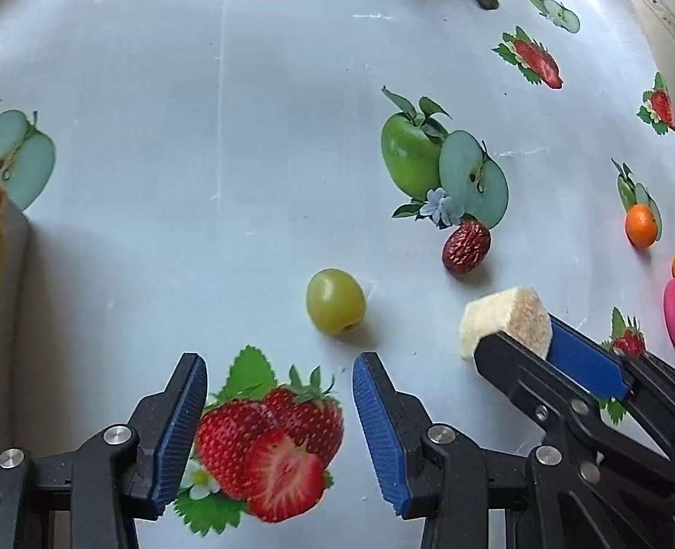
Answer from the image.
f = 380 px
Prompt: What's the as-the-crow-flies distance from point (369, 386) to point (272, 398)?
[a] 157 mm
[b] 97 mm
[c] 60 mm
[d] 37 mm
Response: c

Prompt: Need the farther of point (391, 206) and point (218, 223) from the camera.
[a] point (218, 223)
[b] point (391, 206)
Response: b

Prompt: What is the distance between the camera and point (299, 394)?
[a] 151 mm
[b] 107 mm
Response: a

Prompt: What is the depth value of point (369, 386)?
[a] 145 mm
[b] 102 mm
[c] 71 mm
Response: b

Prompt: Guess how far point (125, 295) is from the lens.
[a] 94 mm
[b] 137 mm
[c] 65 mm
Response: b

